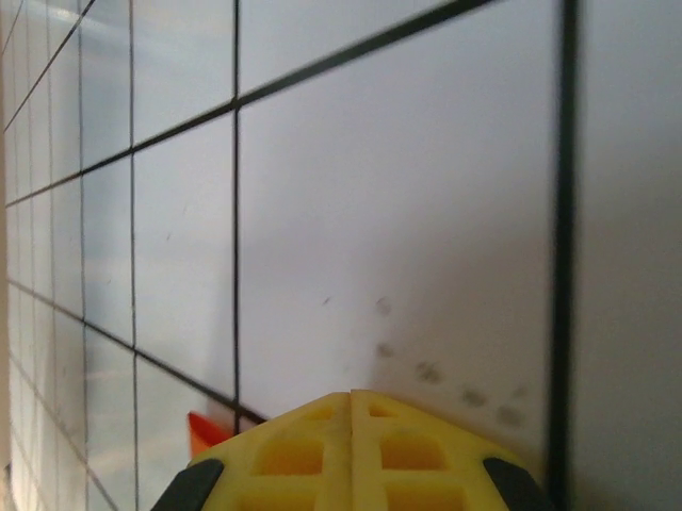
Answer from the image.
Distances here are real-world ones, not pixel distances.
Operator: Now find how far point (548, 357) is from point (214, 60).
Robot: roughly 139 millimetres
Operator: Can you tell how far point (197, 394) is from the camera?
Robot: roughly 161 millimetres
Operator: Tell me the distance between point (152, 82) and point (299, 371).
Robot: roughly 149 millimetres
Operator: Looking at this photo, what's the depth of point (660, 433)?
Robot: roughly 58 millimetres
Operator: Please tell me the depth of point (128, 297) as seen from the camera.
Robot: roughly 215 millimetres
Operator: ok so point (214, 60) and point (548, 357), which one is further away from the camera in this shot
Robot: point (214, 60)
Operator: What distance separates point (660, 433) from point (197, 394)?
Robot: roughly 145 millimetres
